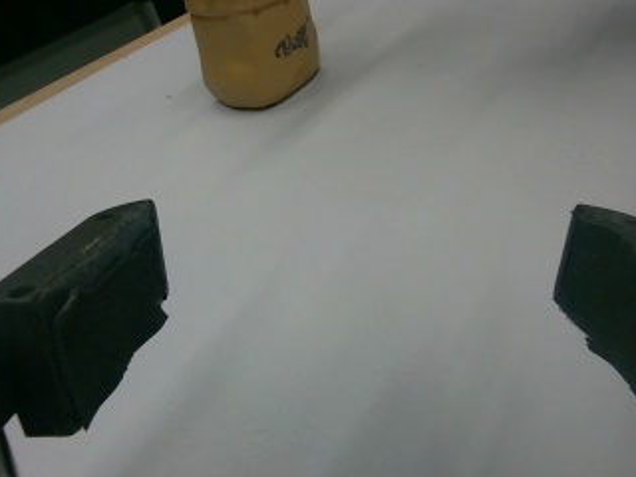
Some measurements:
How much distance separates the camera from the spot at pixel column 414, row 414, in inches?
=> 5.2 inches.
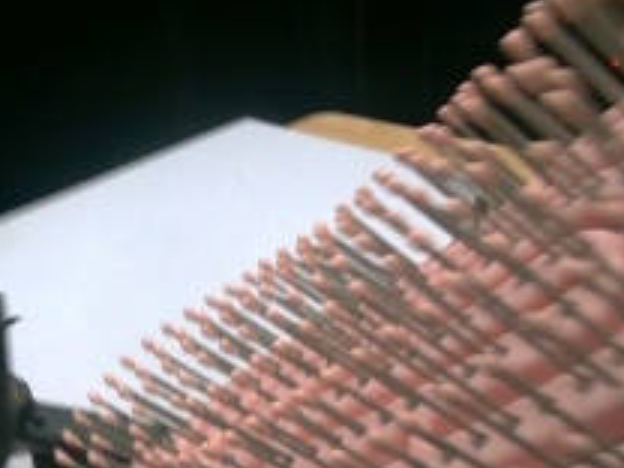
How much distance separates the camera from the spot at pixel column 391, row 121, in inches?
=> 60.4 inches.
